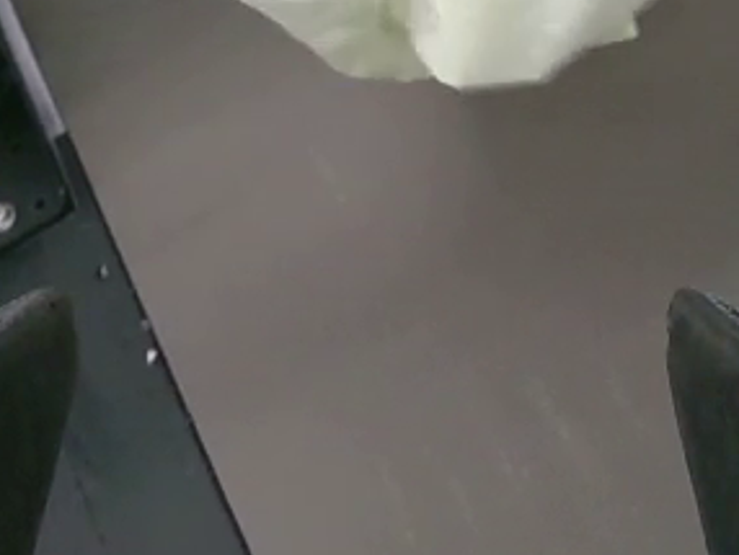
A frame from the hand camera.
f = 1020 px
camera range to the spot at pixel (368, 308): 49.6 cm.
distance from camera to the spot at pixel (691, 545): 43.6 cm.
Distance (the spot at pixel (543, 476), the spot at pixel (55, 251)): 27.8 cm.
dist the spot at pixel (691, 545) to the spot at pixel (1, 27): 46.7 cm.
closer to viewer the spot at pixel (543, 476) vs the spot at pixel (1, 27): The spot at pixel (543, 476).
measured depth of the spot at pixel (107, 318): 52.6 cm.
